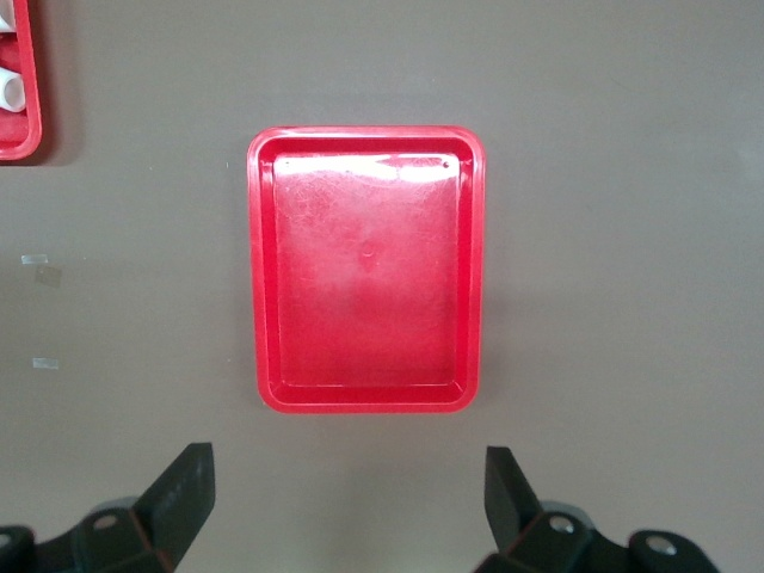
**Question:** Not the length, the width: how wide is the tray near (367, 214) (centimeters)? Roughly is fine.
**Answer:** 26 centimetres.

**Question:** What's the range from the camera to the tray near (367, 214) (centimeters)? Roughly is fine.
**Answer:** 55 centimetres.

